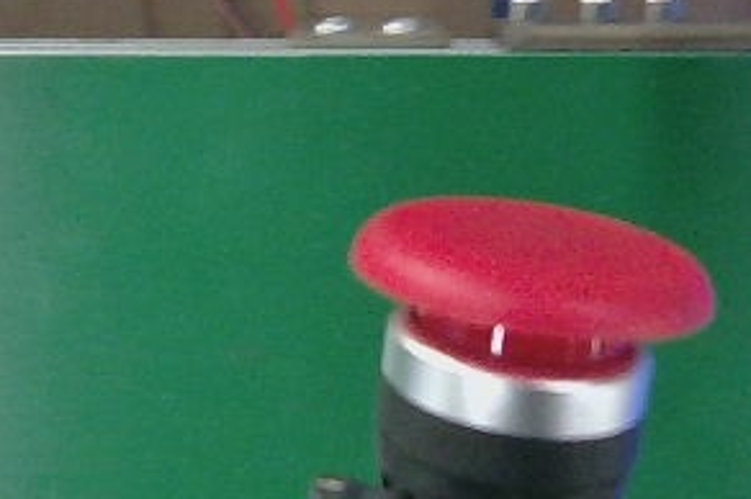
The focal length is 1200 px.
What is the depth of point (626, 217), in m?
0.256
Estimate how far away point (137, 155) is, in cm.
25.1
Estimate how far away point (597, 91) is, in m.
0.249
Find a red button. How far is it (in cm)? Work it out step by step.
Position in the image: (507, 281)
Opposite edges: (354, 268), (712, 304)
Apparent size = sqrt((712 - 354)^2 + (304 - 268)^2) = 360 px
Actual size: about 4.2 cm
Distance = focal length * actual size / apparent size = 1200 * 4.2 / 360 = 14.0 cm
